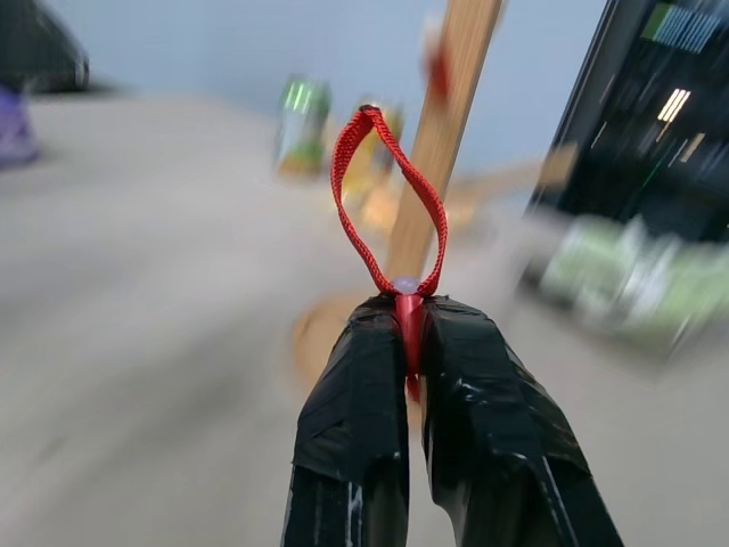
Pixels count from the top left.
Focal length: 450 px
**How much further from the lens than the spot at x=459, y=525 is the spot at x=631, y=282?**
Close to 28.6 cm.

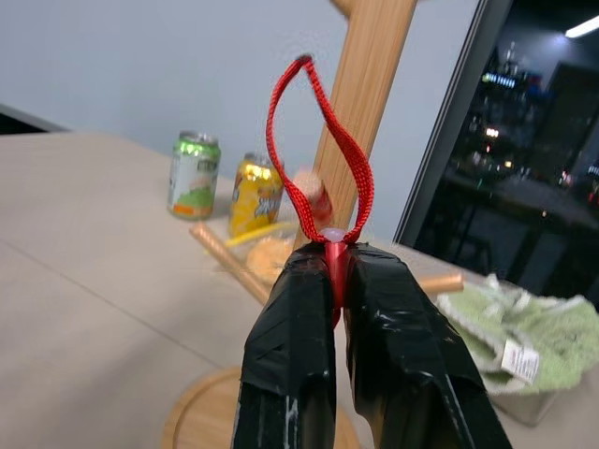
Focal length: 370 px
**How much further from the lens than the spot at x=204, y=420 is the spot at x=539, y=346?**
Close to 6.7 cm.

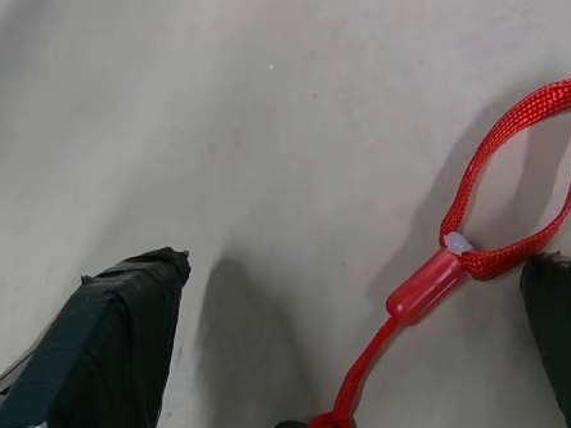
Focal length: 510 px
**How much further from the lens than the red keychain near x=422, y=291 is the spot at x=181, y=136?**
Close to 3.6 cm.

